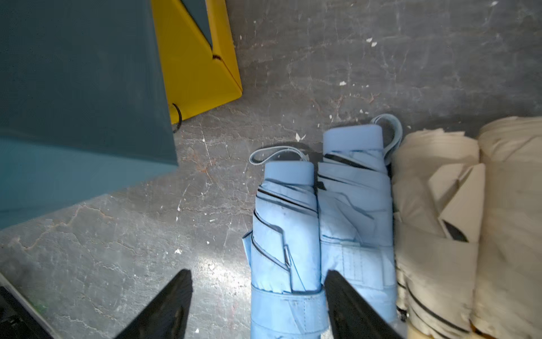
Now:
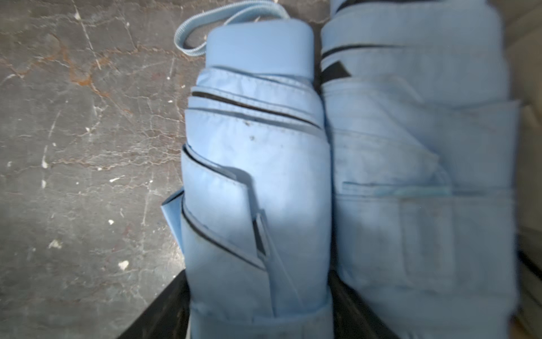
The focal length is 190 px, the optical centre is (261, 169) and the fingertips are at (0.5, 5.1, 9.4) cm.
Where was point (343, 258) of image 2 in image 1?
[322, 270]
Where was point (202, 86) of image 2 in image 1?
[264, 188]
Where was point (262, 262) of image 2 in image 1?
[287, 267]
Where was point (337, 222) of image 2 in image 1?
[321, 252]
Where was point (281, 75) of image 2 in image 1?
[298, 185]
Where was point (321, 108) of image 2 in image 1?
[315, 200]
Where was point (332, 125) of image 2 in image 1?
[319, 209]
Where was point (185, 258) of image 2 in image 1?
[248, 265]
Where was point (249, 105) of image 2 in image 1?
[283, 198]
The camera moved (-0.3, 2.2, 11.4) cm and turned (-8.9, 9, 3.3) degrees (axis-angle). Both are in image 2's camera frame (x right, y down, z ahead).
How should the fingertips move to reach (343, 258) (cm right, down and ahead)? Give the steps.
Same point in image 1: (322, 270)
Lens distortion: small
With the camera's turn undone = (322, 270) rotated by (8.9, -9, -3.3) degrees = (292, 229)
Parallax in x = 292 − 343 = -51 px
Pixels from centre = 292 − 261 = 31 px
Depth = (focal length × move right − pixels from centre × move ahead) / parallax = (190 × (-0.3) − 31 × 11.4) / (-51) = (-57 − 353.4) / (-51) = -410.4 / (-51) = 8.0 cm
Right of the camera ≈ 3.5 cm
Down from the camera ≈ 3.5 cm
Offset = (right, down, depth) − fingertips = (3.5, 3.5, 8.0) − (0.5, 5.1, 9.4) = (3.0, -1.6, -1.4) cm
Would closing now pinch that exact spot? no
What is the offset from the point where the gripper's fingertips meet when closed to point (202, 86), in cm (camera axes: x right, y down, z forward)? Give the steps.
Same point in image 1: (264, 188)
Lens distortion: small, but non-square pixels can throw off triangulation
Estimated depth ≈ 8.1 cm
Right of the camera ≈ -2.5 cm
Down from the camera ≈ -3.3 cm
Offset = (right, down, depth) − fingertips = (-2.5, -3.3, 8.1) − (0.5, 5.1, 9.4) = (-3.0, -8.4, -1.3) cm
Would closing now pinch that exact spot? no
